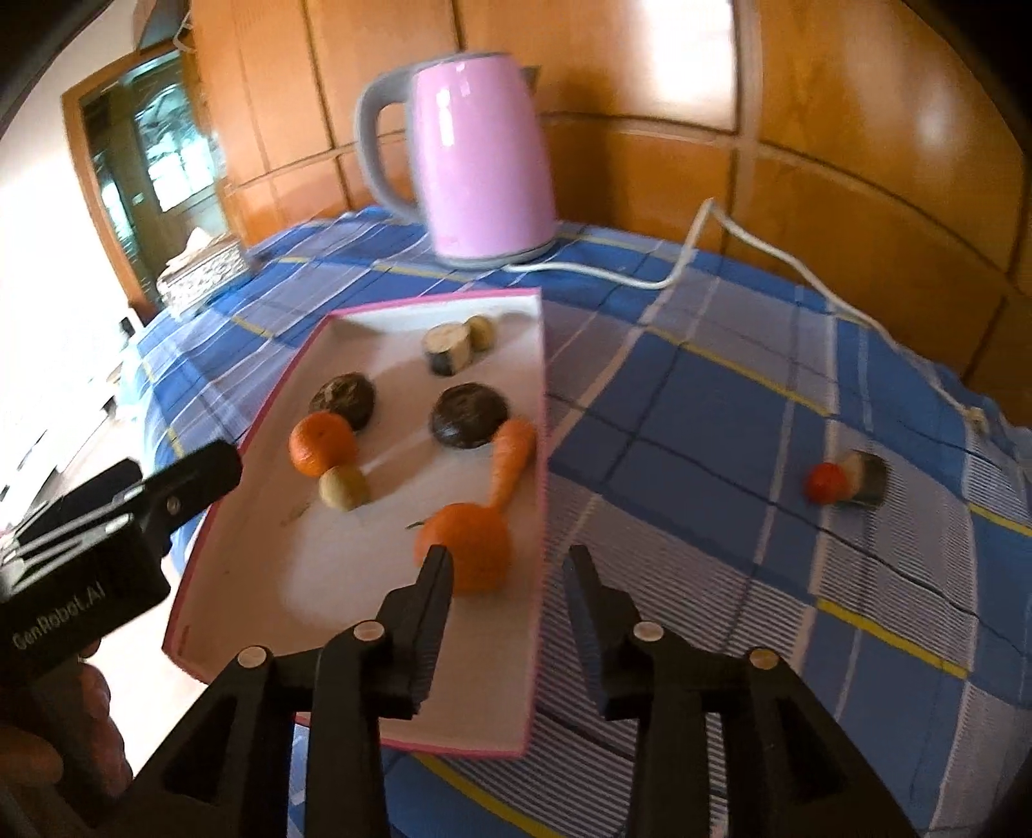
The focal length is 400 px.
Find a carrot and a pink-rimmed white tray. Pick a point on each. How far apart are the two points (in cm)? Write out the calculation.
Carrot: pixel (514, 440), depth ≈ 20.1 cm
Pink-rimmed white tray: pixel (281, 571), depth ≈ 18.3 cm
Difference in the image plane ≈ 14.4 cm
Depth difference = 20.1 - 18.3 = 1.8 cm
Total distance = √(difference in the image plane² + depth difference²) = √(14.4² + 1.8²) = 14.5 cm
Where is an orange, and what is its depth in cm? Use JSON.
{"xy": [320, 443], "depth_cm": 19.8}
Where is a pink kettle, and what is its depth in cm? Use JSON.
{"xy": [482, 178], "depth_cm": 31.3}
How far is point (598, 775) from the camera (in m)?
0.113
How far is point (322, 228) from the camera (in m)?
0.661
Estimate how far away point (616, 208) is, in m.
0.431
